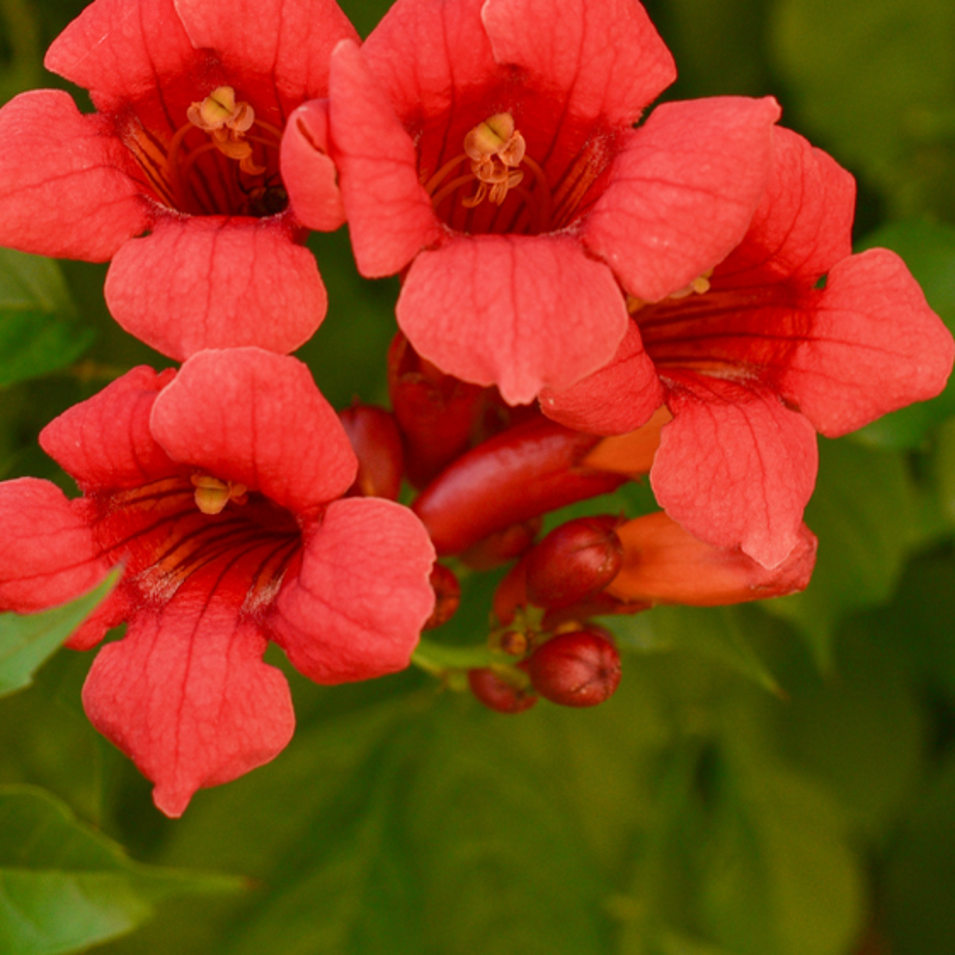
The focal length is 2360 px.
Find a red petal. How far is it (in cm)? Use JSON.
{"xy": [377, 169], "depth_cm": 21.6}
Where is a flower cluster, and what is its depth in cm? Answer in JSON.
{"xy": [492, 344], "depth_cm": 21.1}
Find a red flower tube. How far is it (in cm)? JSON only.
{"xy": [201, 559], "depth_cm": 23.6}
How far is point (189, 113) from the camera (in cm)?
24.5
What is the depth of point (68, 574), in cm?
22.4
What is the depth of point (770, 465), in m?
0.22
